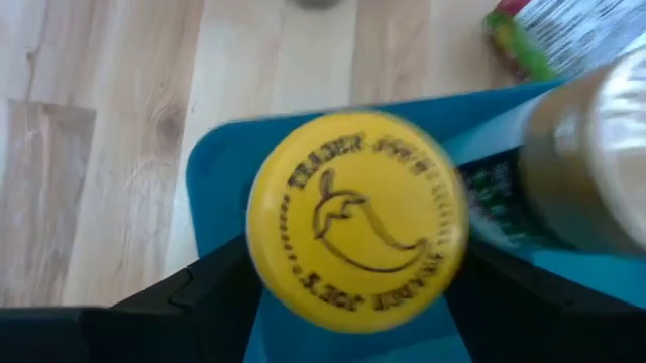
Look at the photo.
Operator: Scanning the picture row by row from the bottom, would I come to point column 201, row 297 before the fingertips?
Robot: yes
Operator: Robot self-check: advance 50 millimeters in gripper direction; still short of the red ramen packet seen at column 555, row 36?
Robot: yes
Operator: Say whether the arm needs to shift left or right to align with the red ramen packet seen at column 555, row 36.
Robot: right
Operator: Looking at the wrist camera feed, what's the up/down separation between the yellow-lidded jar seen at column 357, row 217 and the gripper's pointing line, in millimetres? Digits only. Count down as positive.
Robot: -25
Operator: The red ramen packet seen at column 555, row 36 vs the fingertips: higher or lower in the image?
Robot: higher
